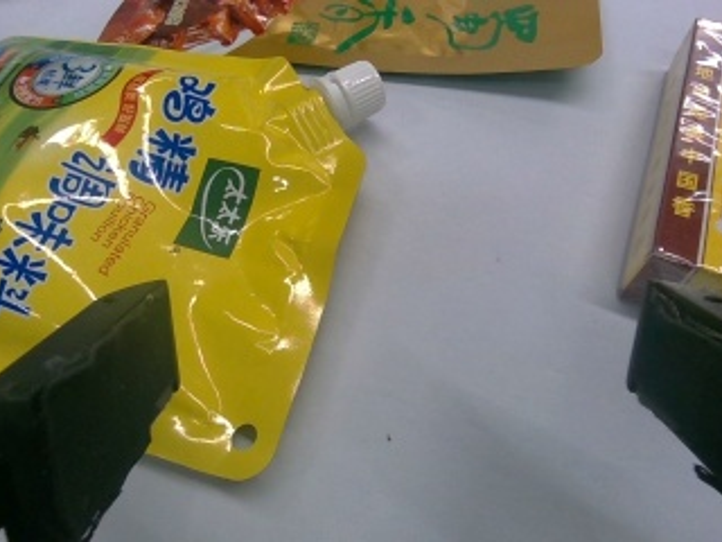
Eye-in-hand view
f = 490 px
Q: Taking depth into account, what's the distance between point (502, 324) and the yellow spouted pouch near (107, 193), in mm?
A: 132 mm or so.
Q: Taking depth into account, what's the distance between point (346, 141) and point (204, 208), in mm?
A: 55 mm or so.
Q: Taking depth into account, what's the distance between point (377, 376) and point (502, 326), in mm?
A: 42 mm or so.
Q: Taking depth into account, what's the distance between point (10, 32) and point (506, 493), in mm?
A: 308 mm or so.
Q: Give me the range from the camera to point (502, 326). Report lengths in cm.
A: 15.3 cm from the camera.
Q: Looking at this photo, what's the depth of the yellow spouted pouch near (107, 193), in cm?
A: About 15.6 cm from the camera.
